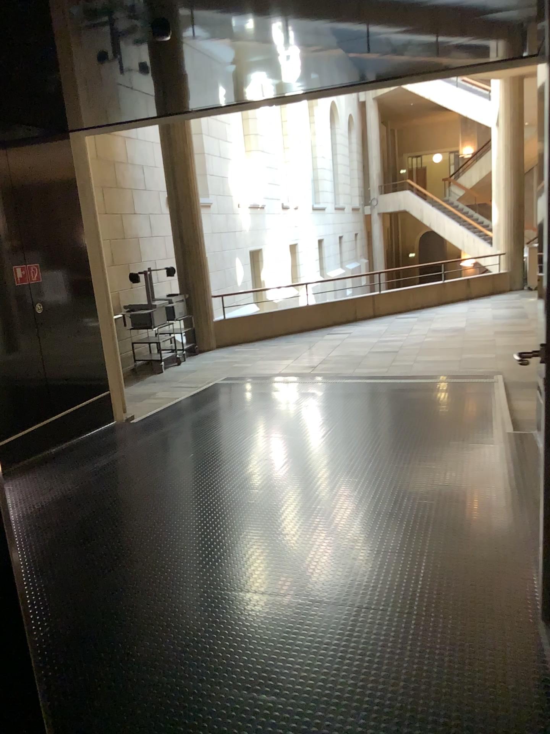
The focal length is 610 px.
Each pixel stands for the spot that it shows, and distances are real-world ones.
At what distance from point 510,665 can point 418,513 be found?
1353 mm

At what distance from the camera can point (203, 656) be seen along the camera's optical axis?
7.60ft

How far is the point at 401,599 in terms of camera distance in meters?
2.62

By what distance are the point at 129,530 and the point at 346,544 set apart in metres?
1.26

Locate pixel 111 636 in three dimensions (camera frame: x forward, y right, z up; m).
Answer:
(2.47, -0.66, -1.12)

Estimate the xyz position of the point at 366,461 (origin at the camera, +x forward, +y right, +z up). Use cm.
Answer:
(434, 66, -73)

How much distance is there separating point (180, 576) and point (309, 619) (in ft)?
2.39

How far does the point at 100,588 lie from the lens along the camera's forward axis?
285cm

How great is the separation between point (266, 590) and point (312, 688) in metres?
0.69

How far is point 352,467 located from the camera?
4.27 metres

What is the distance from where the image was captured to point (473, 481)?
3809mm

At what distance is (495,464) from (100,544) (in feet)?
8.29

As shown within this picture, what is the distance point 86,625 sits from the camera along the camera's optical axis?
2555mm

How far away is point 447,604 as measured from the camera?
101 inches

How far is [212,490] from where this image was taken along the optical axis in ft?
13.3

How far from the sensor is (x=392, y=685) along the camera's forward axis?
2080 millimetres

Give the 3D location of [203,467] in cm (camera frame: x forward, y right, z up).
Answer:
(439, -51, -78)
